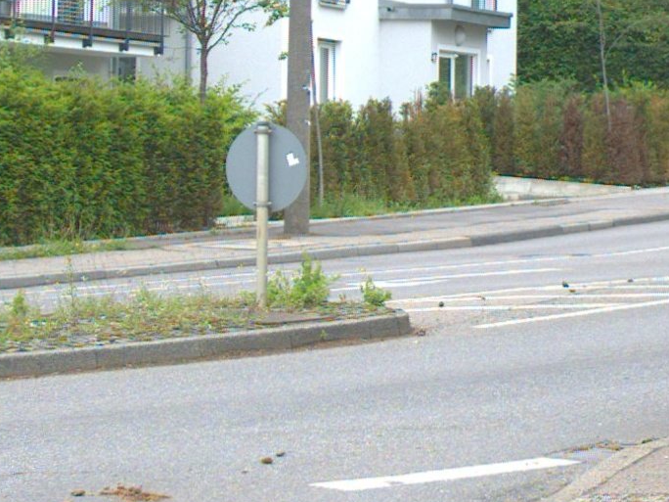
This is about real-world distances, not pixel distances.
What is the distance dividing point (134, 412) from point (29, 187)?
773 inches

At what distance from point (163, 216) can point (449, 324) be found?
1560 centimetres

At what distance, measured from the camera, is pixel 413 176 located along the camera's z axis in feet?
155

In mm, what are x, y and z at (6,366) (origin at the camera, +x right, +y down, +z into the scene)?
(-1808, 631, 18494)

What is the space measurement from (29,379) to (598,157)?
38954 mm

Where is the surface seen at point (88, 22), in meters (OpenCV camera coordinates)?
(-3.67, -3.38, 49.86)

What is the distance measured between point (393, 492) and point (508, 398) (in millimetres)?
4394

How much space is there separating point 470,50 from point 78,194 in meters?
26.8

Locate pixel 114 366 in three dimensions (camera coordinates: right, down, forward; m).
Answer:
(-1.26, 0.65, 19.20)

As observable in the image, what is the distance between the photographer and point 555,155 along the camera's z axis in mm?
57252

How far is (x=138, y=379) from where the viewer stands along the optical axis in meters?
19.0

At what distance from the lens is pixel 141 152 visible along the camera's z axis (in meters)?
38.5

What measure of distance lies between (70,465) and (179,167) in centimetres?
2469

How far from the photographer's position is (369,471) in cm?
1443

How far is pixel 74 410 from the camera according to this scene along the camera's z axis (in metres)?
17.0

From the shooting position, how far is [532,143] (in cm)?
5755

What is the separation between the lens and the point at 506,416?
16.9 metres

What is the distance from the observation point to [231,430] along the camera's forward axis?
1620 cm
